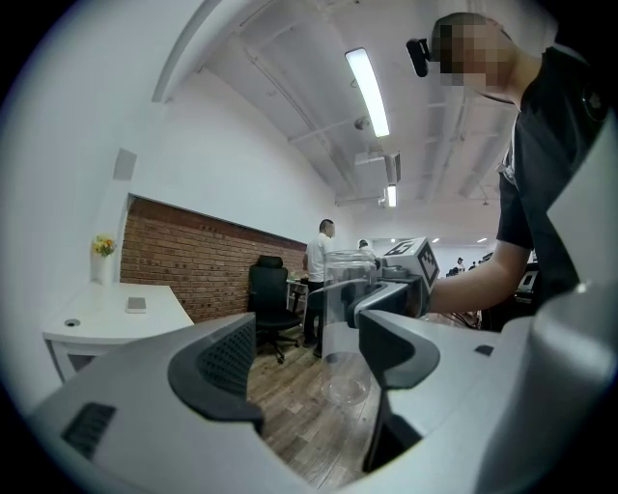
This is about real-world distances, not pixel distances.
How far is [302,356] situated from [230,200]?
1870 mm

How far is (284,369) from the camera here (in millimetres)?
1153

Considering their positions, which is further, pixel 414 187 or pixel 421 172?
pixel 414 187

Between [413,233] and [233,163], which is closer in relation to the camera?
[233,163]

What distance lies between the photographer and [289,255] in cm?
245.1

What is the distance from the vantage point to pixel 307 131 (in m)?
1.948

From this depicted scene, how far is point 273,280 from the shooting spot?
182.3 centimetres

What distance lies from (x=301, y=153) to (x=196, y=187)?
2.035m

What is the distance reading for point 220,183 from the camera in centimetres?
126.9

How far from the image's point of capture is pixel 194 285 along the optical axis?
46.29 inches

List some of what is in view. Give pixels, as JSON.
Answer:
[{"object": "cup", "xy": [348, 318]}]

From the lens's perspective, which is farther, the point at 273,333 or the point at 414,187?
the point at 414,187

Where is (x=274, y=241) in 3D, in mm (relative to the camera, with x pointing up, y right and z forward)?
(71, -514, 2147)

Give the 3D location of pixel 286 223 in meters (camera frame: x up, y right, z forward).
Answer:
(0.347, -0.341, 2.152)

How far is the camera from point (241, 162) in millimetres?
1452

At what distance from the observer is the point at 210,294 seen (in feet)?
4.334

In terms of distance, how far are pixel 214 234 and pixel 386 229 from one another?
4.766 metres

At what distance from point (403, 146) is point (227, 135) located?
116.53 inches
